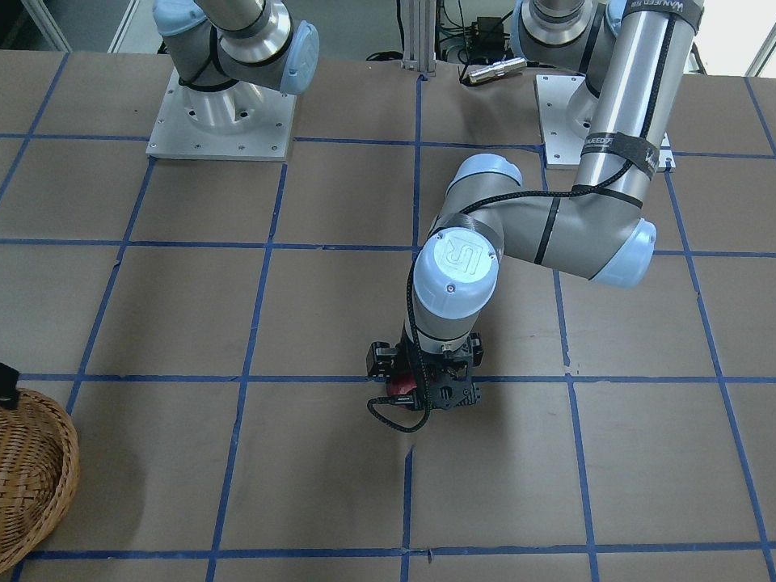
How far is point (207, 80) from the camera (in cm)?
97.3
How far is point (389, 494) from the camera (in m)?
0.769
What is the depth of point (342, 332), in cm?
88.8
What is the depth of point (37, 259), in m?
0.927
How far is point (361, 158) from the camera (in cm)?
106.1
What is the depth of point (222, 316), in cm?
89.3
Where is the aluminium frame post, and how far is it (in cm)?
(419, 15), 108.5 cm
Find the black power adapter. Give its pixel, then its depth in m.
(487, 32), 2.223 m
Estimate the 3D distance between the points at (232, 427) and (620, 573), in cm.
56.5
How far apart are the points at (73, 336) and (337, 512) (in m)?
0.496
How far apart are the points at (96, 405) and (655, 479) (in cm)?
80.6
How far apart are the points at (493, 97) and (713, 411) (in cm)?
72.7
